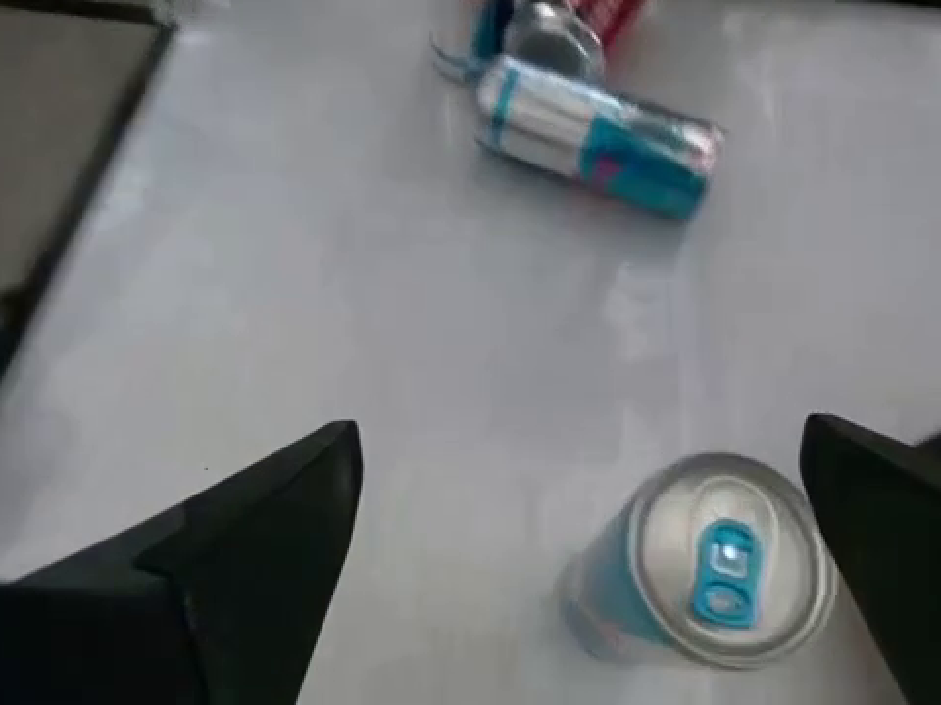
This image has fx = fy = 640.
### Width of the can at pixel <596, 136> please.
approximately 1.9 in

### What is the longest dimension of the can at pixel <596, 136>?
approximately 5.1 in

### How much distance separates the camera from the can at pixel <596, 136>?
approximately 13.0 in

